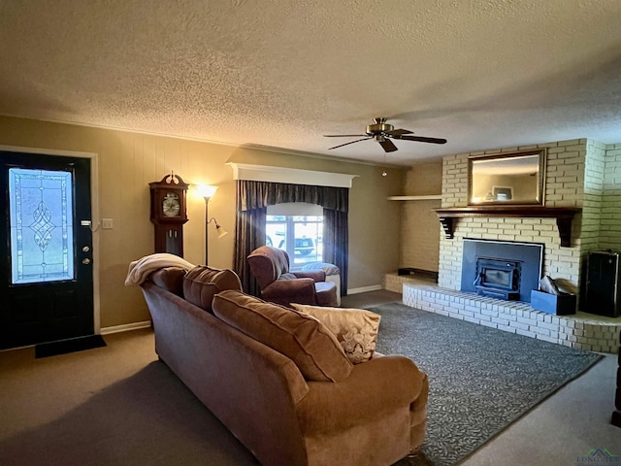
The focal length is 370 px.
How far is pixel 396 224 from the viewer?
6918mm

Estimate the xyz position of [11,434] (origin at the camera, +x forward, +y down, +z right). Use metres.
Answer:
(2.25, 1.23, -1.83)

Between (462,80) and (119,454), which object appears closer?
(119,454)

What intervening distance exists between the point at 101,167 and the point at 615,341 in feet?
18.6

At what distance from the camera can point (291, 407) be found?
1.54 m

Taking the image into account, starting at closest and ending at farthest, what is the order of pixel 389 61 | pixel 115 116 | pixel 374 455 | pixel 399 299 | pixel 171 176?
pixel 374 455 < pixel 389 61 < pixel 115 116 < pixel 171 176 < pixel 399 299

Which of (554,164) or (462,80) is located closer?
(462,80)

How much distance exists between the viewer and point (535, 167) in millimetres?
4660

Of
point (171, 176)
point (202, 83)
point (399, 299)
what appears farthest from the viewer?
point (399, 299)

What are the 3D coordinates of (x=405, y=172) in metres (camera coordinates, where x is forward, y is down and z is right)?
(6.88, -1.13, 1.77)

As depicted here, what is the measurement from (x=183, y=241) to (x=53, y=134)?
1.71m

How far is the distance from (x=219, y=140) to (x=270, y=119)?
49.6 inches

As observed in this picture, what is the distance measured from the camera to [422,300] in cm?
536

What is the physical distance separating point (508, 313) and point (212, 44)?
4274 millimetres

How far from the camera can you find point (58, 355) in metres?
3.45

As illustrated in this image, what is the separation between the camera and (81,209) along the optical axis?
389cm

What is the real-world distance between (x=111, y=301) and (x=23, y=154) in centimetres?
171

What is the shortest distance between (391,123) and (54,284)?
12.5 feet

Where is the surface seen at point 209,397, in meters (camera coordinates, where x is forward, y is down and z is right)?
(2.42, 1.08, -0.67)

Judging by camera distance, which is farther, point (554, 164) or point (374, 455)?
point (554, 164)

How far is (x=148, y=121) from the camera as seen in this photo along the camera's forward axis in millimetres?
3775

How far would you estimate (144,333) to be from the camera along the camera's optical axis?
4.11 metres

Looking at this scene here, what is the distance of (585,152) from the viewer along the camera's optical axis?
4.21 meters
